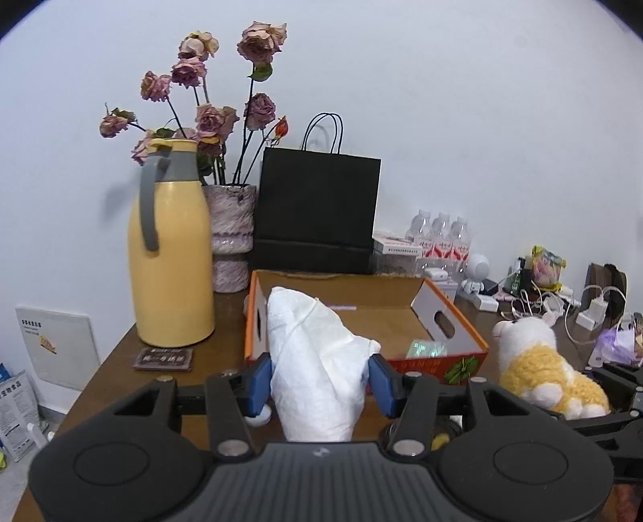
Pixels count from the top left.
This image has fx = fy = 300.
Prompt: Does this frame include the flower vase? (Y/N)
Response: Y

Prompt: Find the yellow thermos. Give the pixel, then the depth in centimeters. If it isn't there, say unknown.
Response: column 171, row 257, 37.3 centimeters

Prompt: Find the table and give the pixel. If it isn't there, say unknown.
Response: column 113, row 374

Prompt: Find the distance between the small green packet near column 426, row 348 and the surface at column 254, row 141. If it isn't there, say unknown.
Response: 58.0 centimeters

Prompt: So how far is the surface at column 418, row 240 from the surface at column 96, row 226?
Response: 88.6 centimeters

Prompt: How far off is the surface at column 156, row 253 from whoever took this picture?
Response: 36.0 centimeters

